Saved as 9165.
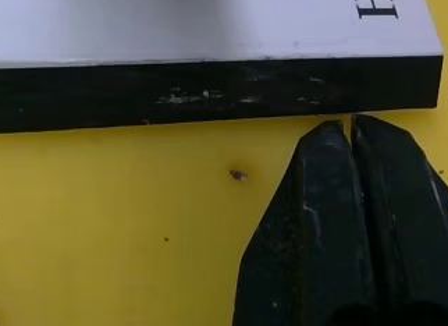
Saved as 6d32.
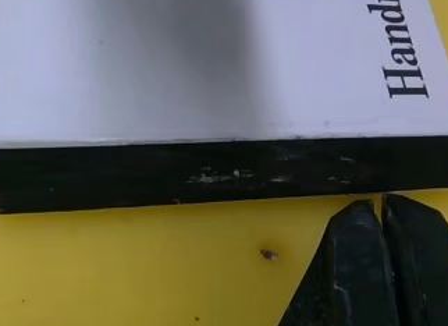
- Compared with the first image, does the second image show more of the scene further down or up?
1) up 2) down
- 1
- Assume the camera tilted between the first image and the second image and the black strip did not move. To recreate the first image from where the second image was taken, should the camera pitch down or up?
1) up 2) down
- 2
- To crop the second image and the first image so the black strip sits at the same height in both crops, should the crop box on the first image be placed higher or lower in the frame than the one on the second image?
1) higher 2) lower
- 1
